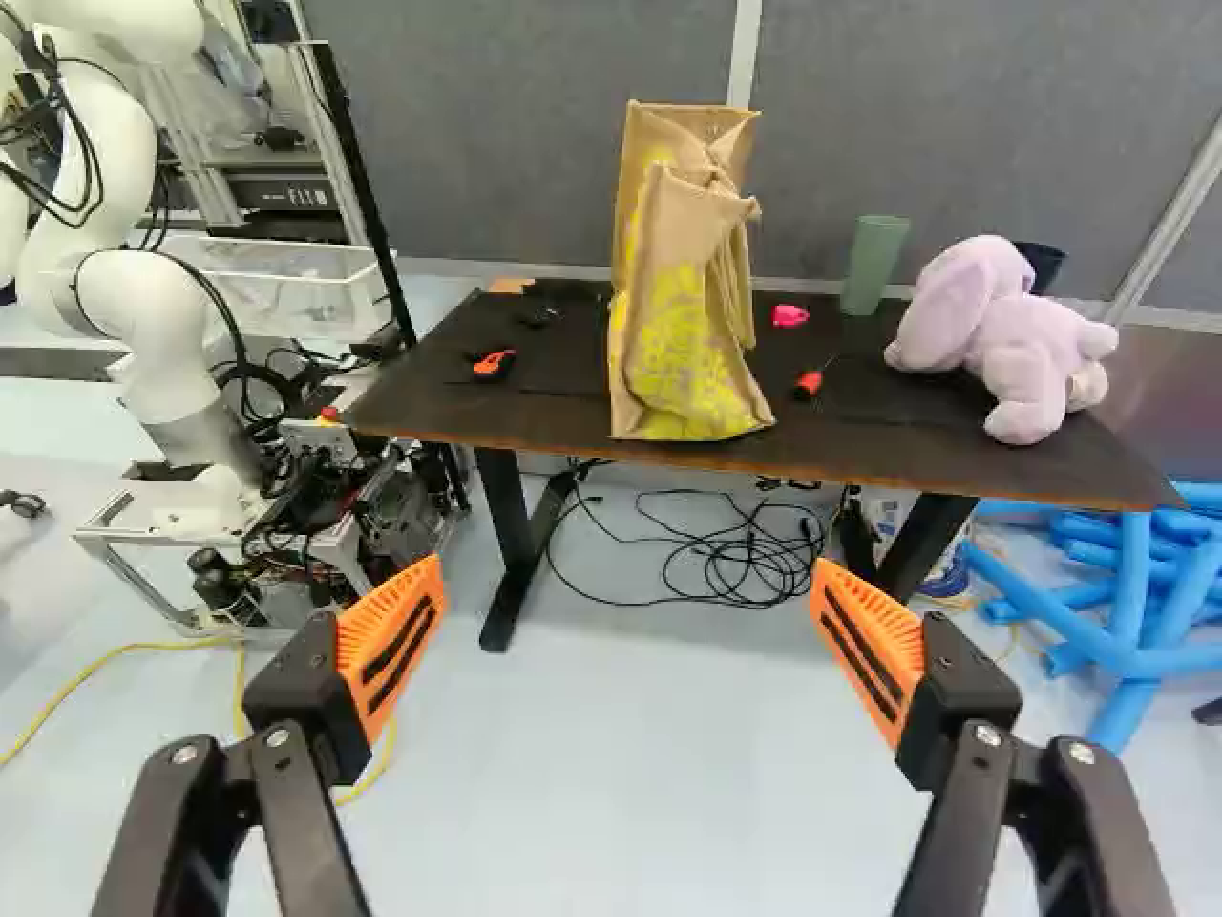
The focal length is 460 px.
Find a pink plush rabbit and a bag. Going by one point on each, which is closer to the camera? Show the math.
Pink plush rabbit: at (974, 316), depth ≈ 60.6 cm
Bag: at (680, 333), depth ≈ 46.7 cm
Comparison: 46.7 < 60.6
Closer to the camera: bag
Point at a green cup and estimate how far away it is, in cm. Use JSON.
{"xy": [881, 237], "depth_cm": 85.8}
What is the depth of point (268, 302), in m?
0.81
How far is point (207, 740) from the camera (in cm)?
10.6
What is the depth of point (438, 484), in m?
1.17
